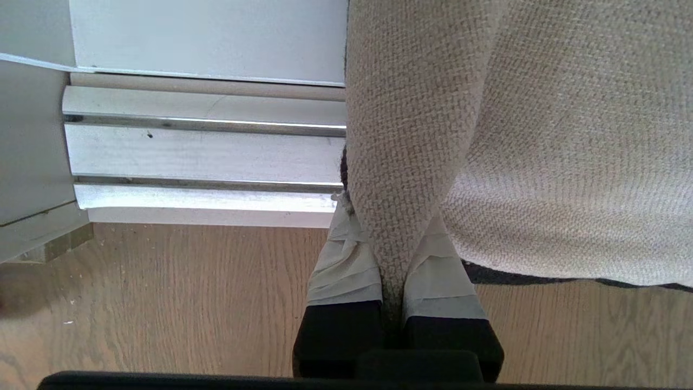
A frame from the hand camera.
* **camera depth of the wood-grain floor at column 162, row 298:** 33.6 cm.
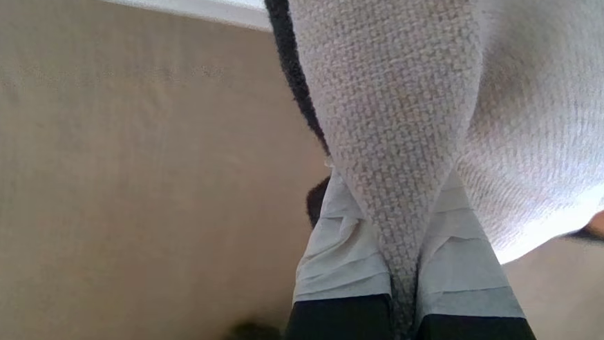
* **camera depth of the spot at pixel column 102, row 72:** 35.0 cm.
